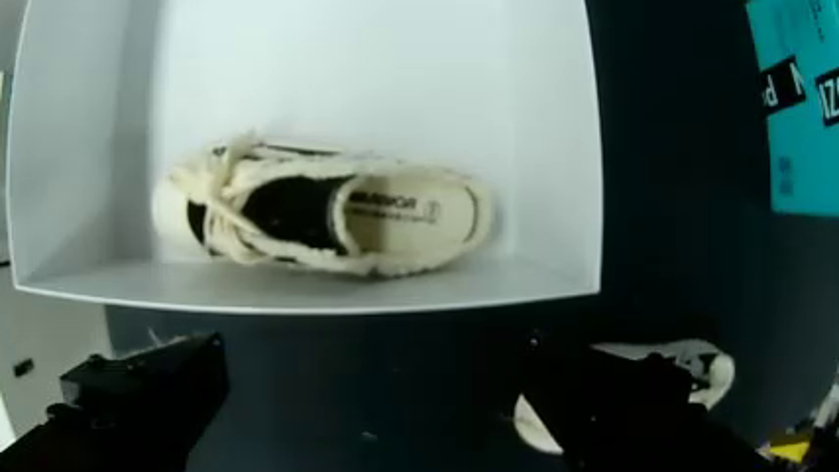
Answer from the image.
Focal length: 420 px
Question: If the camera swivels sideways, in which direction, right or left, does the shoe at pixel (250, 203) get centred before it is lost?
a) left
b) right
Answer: a

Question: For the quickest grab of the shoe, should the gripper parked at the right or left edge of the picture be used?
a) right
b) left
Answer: b

